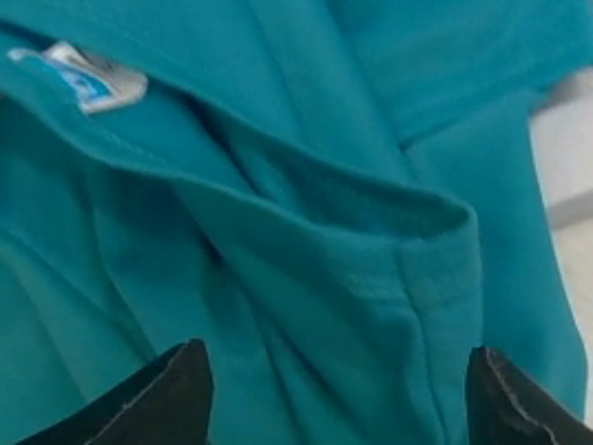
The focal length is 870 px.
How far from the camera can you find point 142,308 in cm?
22.6

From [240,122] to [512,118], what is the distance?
71 mm

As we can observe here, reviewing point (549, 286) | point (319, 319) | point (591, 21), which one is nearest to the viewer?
point (319, 319)

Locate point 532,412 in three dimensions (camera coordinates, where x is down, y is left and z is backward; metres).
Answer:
(0.024, -0.030, -0.106)

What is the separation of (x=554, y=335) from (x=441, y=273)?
0.054 meters

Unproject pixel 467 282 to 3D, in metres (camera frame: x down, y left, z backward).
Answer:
(0.013, -0.038, -0.188)

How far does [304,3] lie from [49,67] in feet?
0.234

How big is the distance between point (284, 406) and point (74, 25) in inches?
4.35

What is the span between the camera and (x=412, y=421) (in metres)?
0.191

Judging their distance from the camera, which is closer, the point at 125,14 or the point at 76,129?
the point at 76,129

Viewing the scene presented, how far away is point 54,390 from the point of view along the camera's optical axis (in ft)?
0.818

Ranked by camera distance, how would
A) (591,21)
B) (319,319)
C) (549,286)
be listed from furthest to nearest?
1. (591,21)
2. (549,286)
3. (319,319)

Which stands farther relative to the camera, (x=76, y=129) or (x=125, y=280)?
(x=125, y=280)

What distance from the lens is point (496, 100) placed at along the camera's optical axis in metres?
0.234

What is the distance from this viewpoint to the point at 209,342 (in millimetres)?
220

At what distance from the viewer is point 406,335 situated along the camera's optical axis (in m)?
0.188

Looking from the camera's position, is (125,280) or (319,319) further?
(125,280)

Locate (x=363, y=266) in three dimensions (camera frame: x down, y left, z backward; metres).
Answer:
(0.010, -0.015, -0.184)

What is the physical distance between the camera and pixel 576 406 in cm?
22.9

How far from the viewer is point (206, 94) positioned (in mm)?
223

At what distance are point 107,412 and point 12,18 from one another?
0.490 feet

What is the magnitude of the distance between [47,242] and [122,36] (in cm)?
5.9

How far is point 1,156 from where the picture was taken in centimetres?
25.1
